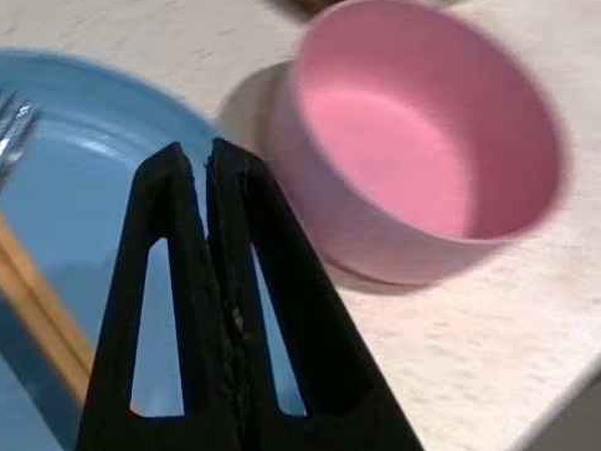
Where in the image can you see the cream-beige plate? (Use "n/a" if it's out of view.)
n/a

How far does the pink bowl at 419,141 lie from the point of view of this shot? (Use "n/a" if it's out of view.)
The pink bowl at 419,141 sits about 14.6in away.

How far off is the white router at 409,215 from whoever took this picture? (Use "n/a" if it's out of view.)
n/a

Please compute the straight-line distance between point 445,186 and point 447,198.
The distance is about 0.2in.

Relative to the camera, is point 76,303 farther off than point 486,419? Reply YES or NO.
NO

